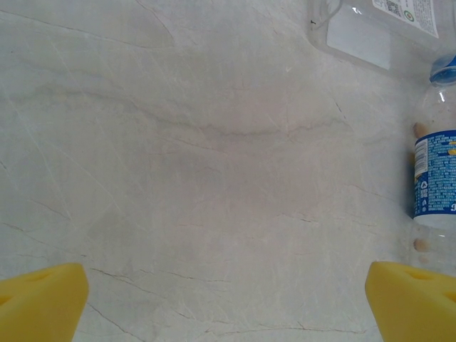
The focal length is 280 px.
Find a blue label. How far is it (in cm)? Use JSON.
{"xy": [436, 149], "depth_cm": 25.4}
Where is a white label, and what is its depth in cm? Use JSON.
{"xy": [414, 12], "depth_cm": 25.3}
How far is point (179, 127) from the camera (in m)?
0.201
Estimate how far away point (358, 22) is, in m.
0.237
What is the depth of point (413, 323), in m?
0.072
